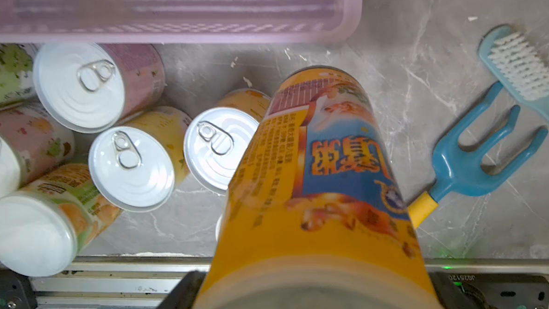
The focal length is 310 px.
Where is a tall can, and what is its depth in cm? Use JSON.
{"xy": [40, 225], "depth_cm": 26.1}
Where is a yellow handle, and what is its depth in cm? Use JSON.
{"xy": [423, 206], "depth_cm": 31.4}
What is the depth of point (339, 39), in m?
0.210
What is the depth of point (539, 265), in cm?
33.9
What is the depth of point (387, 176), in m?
0.103
